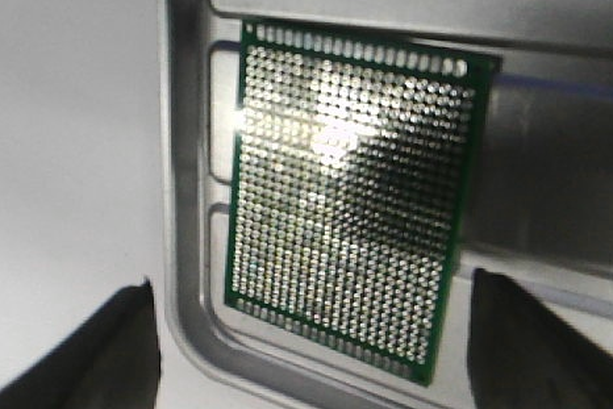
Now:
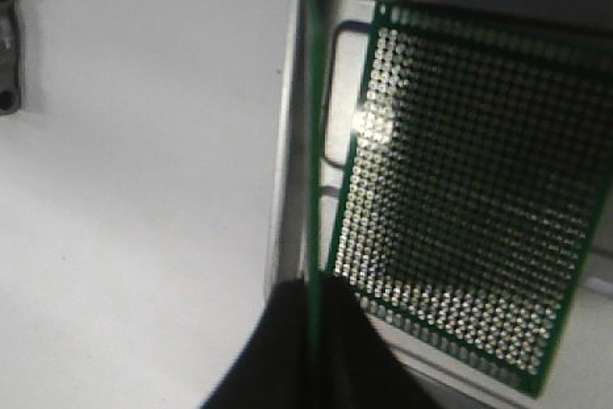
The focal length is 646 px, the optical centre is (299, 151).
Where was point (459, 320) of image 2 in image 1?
[351, 320]
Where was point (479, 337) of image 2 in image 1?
[371, 334]
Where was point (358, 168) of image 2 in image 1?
[244, 183]
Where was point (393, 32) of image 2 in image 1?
[261, 49]
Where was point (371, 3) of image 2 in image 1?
[238, 22]
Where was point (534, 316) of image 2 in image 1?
[416, 308]
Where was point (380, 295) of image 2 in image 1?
[278, 304]
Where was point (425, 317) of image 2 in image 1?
[321, 321]
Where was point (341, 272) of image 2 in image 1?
[239, 286]
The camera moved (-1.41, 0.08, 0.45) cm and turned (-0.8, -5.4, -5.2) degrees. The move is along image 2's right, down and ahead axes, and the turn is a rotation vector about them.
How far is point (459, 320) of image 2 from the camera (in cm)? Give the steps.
Match in image 1: (351, 320)
Lens distortion: small
With the camera's turn undone = (351, 320) rotated by (0.8, 5.4, 5.2) degrees = (397, 319)
Shift in x = 397 − 459 = -62 px
Pixels from centre = 397 − 299 = 98 px
Depth = (focal length × move right − pixels from centre × move ahead) ÷ shift = (646 × (-1.41) − 98 × 0.45) ÷ (-62) = (-910.86 − 44.1) ÷ (-62) = -954.96 ÷ (-62) = 15.4 cm
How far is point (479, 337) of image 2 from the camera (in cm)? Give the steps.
Match in image 1: (371, 334)
Lens distortion: small
With the camera's turn undone = (371, 334) rotated by (0.8, 5.4, 5.2) degrees = (416, 335)
Shift in x = 416 − 479 = -63 px
Pixels from centre = 416 − 299 = 117 px
Depth = (focal length × move right − pixels from centre × move ahead) ÷ shift = (646 × (-1.41) − 117 × 0.45) ÷ (-63) = (-910.86 − 52.65) ÷ (-63) = -963.51 ÷ (-63) = 15.3 cm
